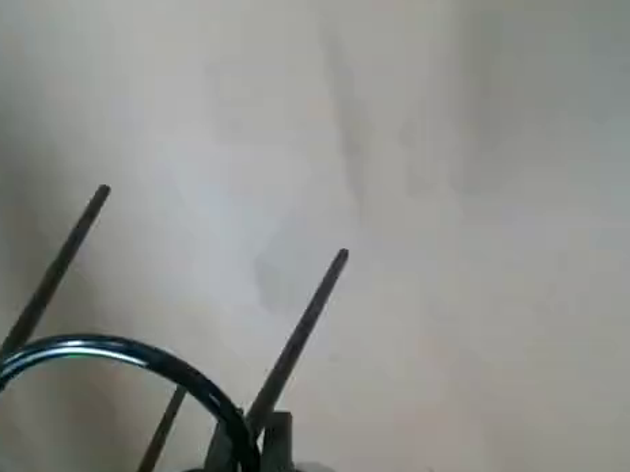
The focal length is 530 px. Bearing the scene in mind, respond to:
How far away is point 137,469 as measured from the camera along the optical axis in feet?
1.22

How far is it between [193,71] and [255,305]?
145 mm

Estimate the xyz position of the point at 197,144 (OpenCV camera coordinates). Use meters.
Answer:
(-0.069, -0.053, 0.305)

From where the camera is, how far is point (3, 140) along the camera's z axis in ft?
1.04

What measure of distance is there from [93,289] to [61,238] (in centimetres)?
3.9

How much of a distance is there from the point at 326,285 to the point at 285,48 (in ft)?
0.45

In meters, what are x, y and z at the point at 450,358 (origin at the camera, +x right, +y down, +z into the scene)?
(0.083, 0.076, 0.327)

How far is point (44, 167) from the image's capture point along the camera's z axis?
31.9cm

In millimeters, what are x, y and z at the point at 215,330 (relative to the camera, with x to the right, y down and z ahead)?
(-65, 62, 339)

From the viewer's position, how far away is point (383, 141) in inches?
11.58

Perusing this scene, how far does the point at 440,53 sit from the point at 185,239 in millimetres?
180

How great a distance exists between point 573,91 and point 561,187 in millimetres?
50

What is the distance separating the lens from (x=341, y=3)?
27.7 centimetres

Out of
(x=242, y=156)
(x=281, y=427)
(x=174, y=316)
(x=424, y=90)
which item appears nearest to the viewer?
(x=281, y=427)

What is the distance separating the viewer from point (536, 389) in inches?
12.85

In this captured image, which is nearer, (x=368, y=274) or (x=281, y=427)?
(x=281, y=427)

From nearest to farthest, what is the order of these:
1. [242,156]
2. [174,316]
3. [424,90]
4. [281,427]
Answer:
[281,427]
[424,90]
[242,156]
[174,316]

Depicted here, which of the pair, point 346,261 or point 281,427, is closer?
point 281,427

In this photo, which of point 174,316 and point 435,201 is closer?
point 435,201

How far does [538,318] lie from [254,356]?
0.17m

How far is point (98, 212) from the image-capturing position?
1.050ft

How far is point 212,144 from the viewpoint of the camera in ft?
1.00

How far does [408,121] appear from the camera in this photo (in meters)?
0.29
